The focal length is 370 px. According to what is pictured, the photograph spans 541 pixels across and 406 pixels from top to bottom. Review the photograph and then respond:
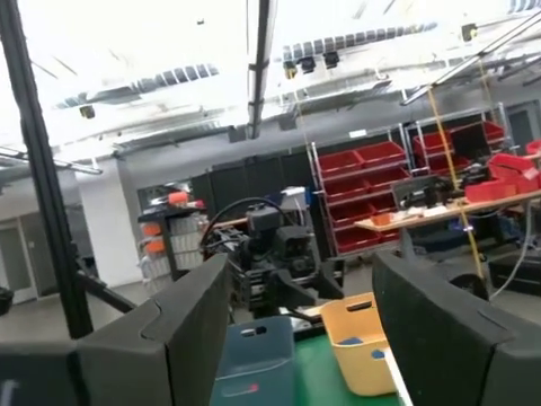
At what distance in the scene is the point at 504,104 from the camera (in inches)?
187.85

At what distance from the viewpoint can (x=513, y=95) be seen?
477.4 centimetres

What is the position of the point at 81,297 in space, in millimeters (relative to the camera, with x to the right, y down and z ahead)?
(-353, 176, 671)

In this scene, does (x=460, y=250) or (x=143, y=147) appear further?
(x=143, y=147)

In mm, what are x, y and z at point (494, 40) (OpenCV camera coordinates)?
(2673, -1947, 4366)

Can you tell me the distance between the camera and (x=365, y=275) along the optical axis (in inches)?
150.00

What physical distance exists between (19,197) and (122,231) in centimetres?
131.5

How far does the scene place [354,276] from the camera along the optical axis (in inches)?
153.73

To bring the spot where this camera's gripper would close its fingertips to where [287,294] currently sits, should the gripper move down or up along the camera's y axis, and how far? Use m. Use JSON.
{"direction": "down", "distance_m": 0.118}

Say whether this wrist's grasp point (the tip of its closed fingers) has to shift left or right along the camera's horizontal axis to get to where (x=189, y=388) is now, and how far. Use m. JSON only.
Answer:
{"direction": "left", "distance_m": 0.024}

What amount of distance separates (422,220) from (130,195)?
3.824 m

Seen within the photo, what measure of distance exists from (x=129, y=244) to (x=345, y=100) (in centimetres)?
345.7

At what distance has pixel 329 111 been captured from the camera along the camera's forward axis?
15.909ft

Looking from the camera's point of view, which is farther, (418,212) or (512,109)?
(512,109)

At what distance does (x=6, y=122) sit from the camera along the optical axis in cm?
397.3

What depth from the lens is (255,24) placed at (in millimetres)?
2752

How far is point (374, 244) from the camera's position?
13.623ft

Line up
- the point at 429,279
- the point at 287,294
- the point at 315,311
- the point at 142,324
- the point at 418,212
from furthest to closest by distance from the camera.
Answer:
the point at 418,212
the point at 315,311
the point at 287,294
the point at 429,279
the point at 142,324

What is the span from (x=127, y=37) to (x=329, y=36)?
2.022 meters

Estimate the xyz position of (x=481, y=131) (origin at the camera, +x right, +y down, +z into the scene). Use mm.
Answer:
(2087, -707, 3615)

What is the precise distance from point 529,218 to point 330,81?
2.645 m

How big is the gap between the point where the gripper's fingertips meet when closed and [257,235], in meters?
0.530

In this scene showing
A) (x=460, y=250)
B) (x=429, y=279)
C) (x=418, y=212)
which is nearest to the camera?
(x=429, y=279)

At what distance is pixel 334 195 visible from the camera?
4.110 meters

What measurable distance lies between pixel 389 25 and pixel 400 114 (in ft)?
4.168

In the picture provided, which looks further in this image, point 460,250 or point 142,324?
point 460,250

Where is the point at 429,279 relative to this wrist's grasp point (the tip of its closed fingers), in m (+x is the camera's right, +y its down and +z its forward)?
(0.028, -0.001, -0.025)
